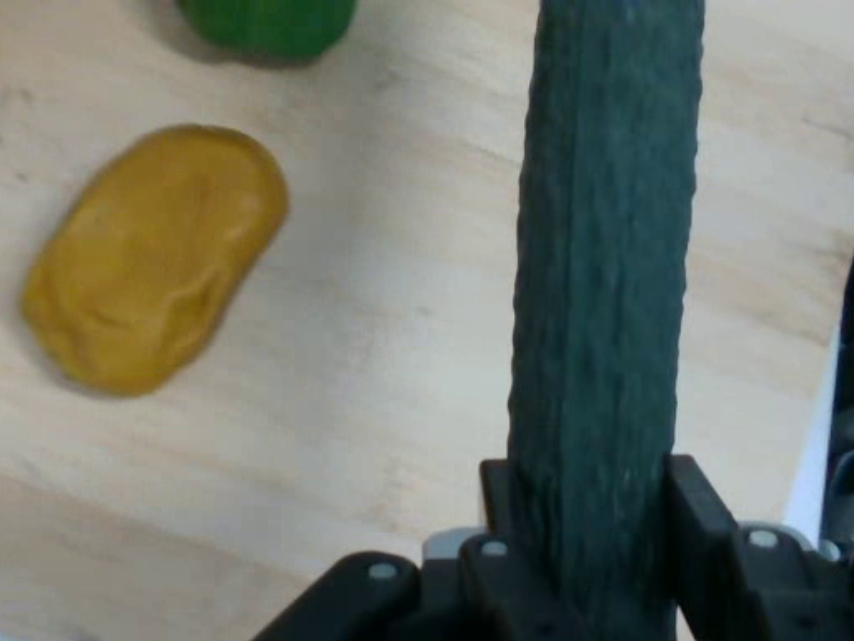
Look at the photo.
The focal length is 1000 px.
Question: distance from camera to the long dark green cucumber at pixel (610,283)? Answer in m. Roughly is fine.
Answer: Approximately 0.18 meters.

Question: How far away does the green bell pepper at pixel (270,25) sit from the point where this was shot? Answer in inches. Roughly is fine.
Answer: Approximately 13 inches.

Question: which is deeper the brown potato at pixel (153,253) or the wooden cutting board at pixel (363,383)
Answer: The wooden cutting board.

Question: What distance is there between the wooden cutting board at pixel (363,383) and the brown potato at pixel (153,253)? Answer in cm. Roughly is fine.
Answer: Approximately 8 centimeters.

